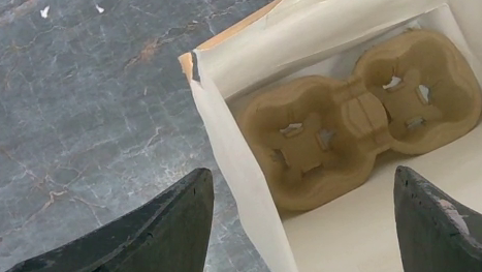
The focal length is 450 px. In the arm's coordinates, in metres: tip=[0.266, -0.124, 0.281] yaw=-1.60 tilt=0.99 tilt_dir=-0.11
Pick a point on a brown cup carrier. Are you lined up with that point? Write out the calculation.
Brown cup carrier: at (359, 114)
Spot straight below the gripper: (268, 170)
Error right in the image ≈ 0.076 m
Error up in the image ≈ 0.046 m
Image right, in the arm's axes = (cos(yaw), sin(yaw)) = (cos(-1.60), sin(-1.60)) = (-0.029, -1.000)
Image up, in the arm's axes = (-sin(yaw), cos(yaw)) = (1.000, -0.029)
Move = error right × image right + error up × image up = 0.076 × (-0.029, -1.000) + 0.046 × (1.000, -0.029) = (0.044, -0.077) m
Target = tip + move = (0.266, -0.124) + (0.044, -0.077) = (0.310, -0.201) m
Length of the move = √(0.044² + (-0.077)²) = 0.089 m
Lined up (within 0.02 m)? 0.089 ≥ 0.02, so no
